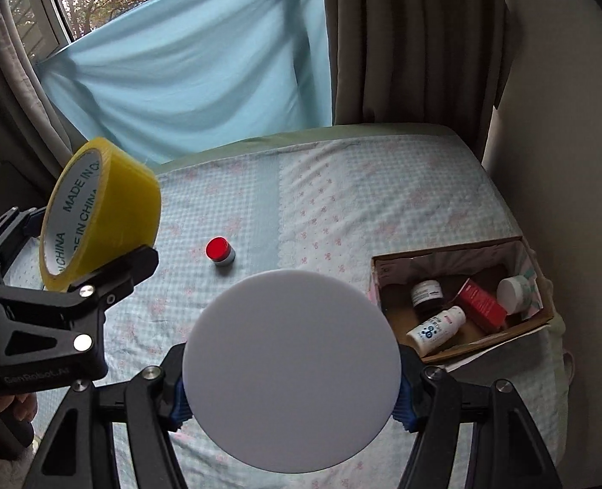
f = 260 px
What's the camera depth reading for the dark jar seen at <427, 294> in centimeters? Tell me briefly. Answer: Around 36.9 centimeters.
What's the camera depth reading for the cardboard box seen at <485, 346> in centimeters? Tell me briefly. Answer: Around 26.5 centimeters.
What's the camera depth reading for the white lid seen at <290, 371> in centimeters? Tell me briefly. Answer: Around 7.0 centimeters.
